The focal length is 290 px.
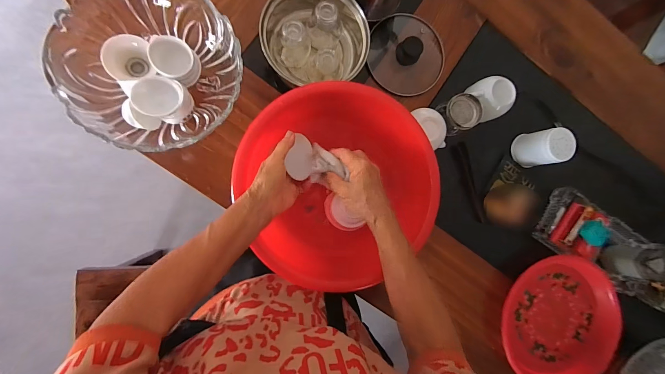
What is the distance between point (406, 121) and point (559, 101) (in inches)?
15.06

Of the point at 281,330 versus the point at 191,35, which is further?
the point at 191,35

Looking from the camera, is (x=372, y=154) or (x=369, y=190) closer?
(x=369, y=190)

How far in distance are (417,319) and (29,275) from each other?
1490 mm

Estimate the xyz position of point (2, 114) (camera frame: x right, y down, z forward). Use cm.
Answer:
(-122.7, -26.9, 108.2)

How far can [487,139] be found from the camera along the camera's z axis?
0.568 metres

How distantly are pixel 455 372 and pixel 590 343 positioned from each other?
0.469m

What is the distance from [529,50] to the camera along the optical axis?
1.951 feet

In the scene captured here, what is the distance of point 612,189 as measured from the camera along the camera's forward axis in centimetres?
65.8

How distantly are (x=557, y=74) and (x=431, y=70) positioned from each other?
0.271 metres

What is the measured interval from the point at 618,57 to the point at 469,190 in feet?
1.417

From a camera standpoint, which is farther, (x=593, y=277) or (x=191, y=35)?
(x=593, y=277)

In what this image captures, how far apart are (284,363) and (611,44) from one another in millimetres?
837

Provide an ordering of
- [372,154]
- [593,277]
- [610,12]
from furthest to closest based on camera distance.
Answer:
1. [610,12]
2. [593,277]
3. [372,154]

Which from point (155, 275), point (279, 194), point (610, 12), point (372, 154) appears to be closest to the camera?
point (155, 275)

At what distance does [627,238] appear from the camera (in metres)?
0.592

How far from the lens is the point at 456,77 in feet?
1.843

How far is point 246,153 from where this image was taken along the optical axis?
413 mm

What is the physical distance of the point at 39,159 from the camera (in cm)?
110.6

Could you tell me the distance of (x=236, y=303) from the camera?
40.8 centimetres

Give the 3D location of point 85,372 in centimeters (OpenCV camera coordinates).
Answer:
(-19.5, 14.6, 22.9)

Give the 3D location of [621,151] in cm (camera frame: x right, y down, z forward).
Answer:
(62.3, -7.7, 62.7)

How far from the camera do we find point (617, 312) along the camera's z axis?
0.560 metres
